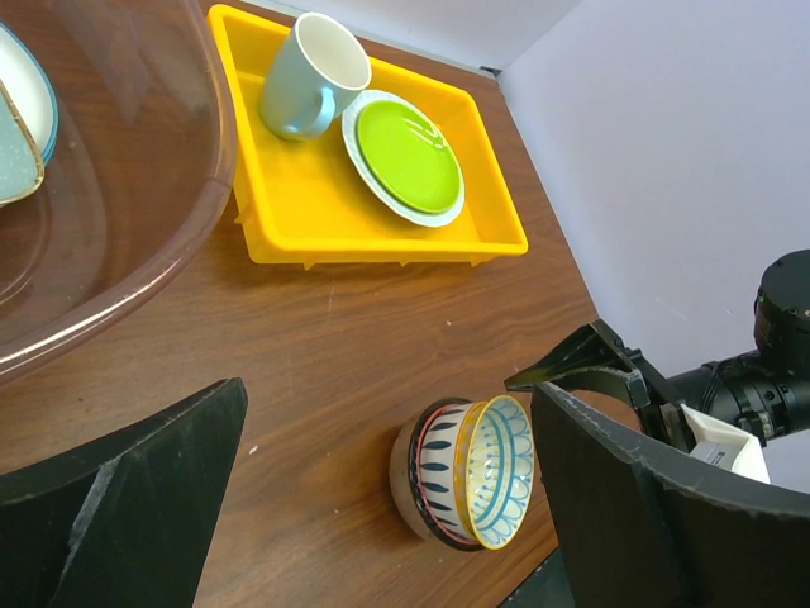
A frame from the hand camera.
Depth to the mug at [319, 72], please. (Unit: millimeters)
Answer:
roughly 429 millimeters
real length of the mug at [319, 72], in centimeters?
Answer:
roughly 12.2 centimeters
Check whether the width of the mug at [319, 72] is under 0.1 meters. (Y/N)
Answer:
Y
